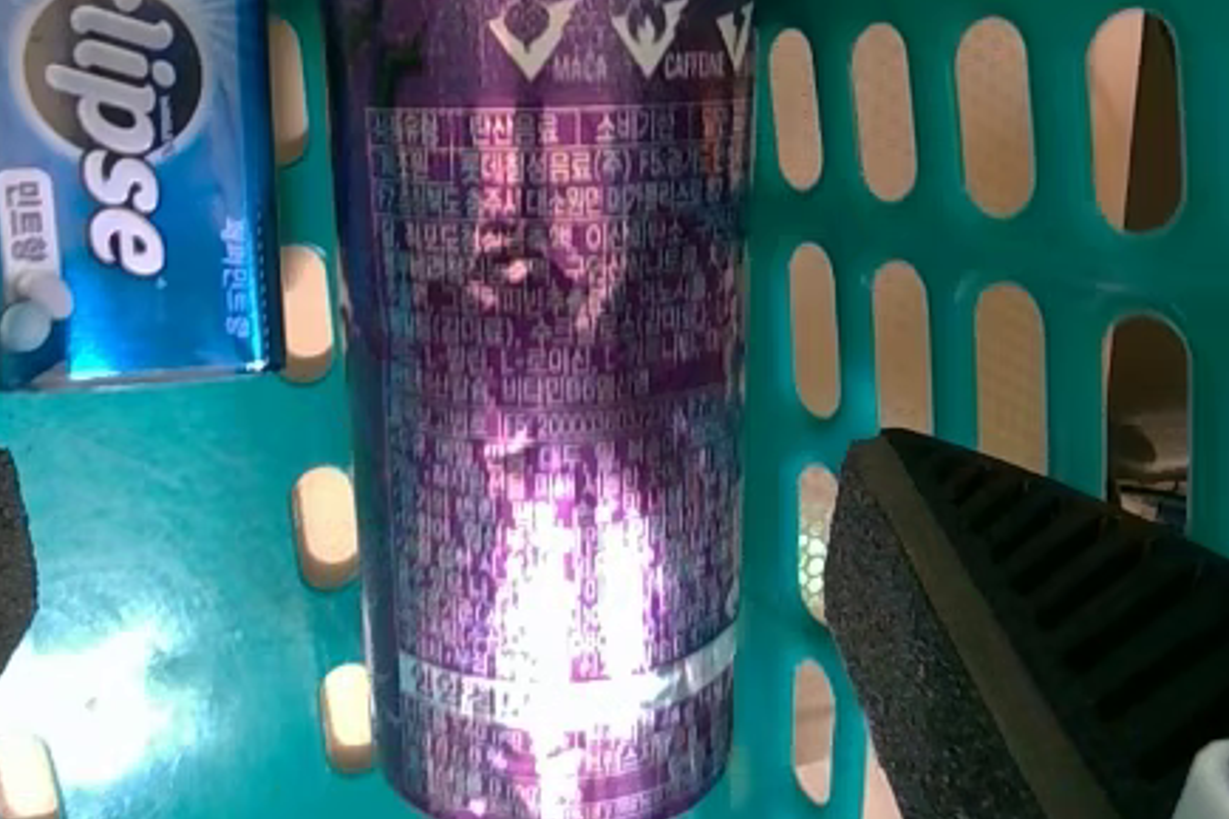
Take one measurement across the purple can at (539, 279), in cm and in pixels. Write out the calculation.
Real size ≈ 5.1 cm
Opposite edges: (346, 279), (743, 279)
Apparent size = 743 - 346 = 397 px
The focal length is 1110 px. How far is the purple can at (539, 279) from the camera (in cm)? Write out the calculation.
Distance from the camera = focal length * real size / apparent size = 1110 * 5.1 / 397 = 14.3 cm
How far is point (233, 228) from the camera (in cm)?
15.1
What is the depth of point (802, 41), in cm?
16.2
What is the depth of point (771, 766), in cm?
19.7
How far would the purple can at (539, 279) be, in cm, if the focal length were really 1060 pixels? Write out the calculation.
Distance from the camera = focal length * real size / apparent size = 1060 * 5.1 / 397 = 13.6 cm
